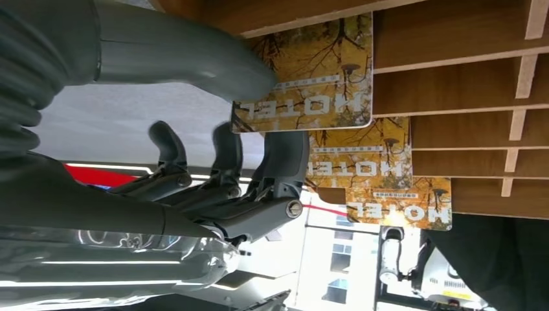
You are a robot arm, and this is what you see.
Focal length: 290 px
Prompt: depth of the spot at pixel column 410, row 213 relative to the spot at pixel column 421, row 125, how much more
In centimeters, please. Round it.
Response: 5 cm

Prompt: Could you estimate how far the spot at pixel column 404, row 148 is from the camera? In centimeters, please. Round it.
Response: 15 cm

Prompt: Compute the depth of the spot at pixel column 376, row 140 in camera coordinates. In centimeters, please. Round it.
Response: 16 cm

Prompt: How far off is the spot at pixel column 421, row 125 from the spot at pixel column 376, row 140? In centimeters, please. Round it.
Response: 3 cm

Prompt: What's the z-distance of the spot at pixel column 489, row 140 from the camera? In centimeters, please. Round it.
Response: 14 cm

